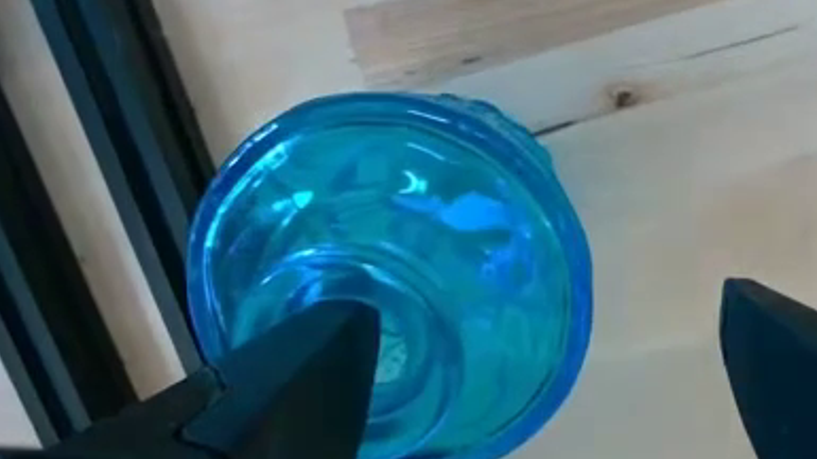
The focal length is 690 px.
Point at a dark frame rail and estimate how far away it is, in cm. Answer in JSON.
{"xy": [107, 94], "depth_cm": 18.2}
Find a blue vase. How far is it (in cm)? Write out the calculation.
Pixel: (391, 285)
Endpoints: (241, 144), (565, 398)
Size in the image = sqrt((565 - 241)**2 + (398 - 144)**2) = 412 px
Actual size ~ 7.4 cm
Depth = focal length * actual size / size in the image = 690 * 7.4 / 412 = 12.4 cm
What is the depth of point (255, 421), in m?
0.061
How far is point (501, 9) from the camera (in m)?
0.174
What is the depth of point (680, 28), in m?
0.171
